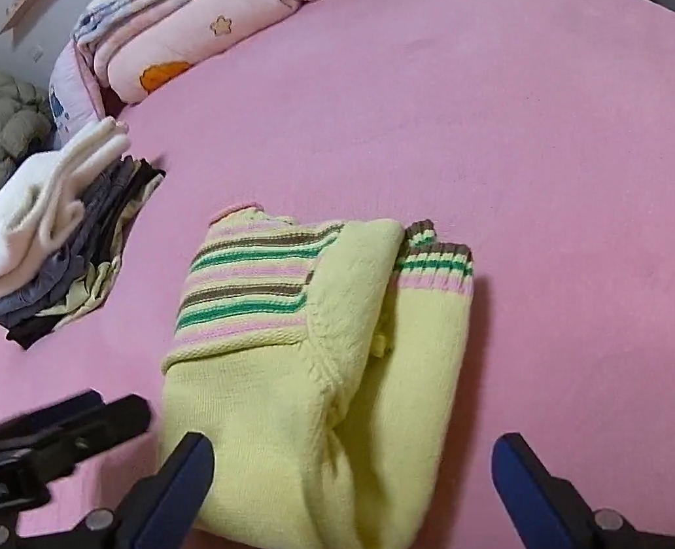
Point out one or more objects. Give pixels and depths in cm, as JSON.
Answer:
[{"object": "pink bedspread", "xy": [581, 171], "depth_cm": 24.0}]

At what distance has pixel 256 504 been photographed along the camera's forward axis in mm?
140

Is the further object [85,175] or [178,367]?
[85,175]

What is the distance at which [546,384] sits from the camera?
0.553 feet

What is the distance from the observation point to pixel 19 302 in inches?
17.15

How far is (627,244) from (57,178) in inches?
23.12

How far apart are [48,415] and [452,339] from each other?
0.777ft

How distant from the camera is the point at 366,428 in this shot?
0.531 ft

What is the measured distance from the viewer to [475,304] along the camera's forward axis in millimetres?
215

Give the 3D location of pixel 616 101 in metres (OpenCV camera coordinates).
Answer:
(0.243, -0.164, 0.272)

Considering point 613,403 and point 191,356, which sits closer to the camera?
point 613,403

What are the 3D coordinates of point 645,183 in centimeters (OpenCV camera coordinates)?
(20.7, -7.0, 21.1)

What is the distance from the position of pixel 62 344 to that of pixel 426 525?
1.601 ft

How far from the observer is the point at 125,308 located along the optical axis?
38.9 centimetres

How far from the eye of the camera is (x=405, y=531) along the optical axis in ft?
0.443

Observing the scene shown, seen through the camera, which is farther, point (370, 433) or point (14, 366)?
point (14, 366)

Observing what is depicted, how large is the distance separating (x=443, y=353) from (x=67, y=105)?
1.445 meters

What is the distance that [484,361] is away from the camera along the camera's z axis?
19.1 centimetres
